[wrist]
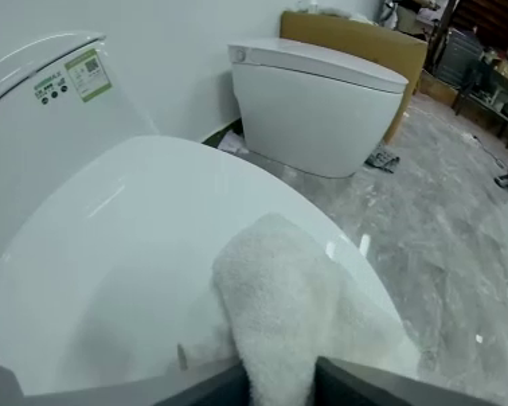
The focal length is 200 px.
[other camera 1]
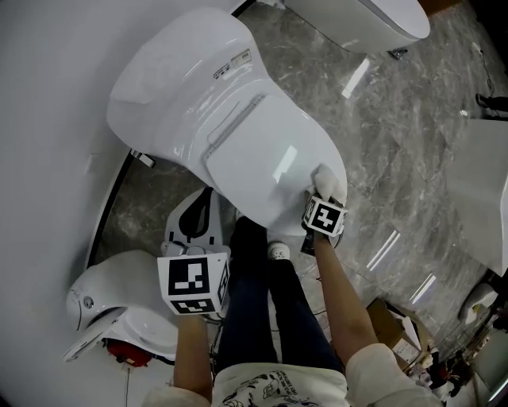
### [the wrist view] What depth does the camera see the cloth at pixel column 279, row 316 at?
8.8 cm

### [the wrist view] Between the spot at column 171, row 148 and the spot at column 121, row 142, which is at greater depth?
the spot at column 121, row 142

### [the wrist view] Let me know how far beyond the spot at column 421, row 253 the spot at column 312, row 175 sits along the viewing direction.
32.4 cm

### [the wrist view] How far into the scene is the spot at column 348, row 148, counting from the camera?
78.3 cm

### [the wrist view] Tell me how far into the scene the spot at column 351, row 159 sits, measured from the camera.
82.9 cm

